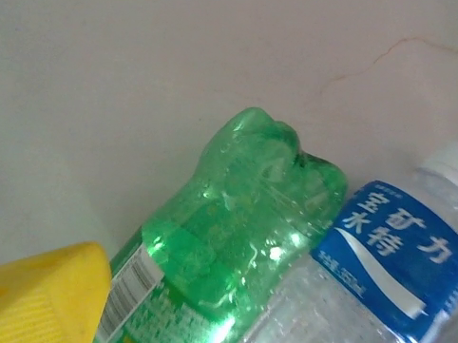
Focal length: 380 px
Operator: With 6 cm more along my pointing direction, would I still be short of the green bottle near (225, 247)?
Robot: No.
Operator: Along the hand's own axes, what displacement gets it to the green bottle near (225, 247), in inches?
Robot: 0.9 in to the left, 1.0 in down, 1.2 in forward.
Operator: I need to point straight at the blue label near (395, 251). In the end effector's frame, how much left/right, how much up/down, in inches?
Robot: 1.7 in to the right, 1.4 in down.
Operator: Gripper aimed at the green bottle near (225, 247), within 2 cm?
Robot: No.
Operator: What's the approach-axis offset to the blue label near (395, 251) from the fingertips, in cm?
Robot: About 4.0 cm.
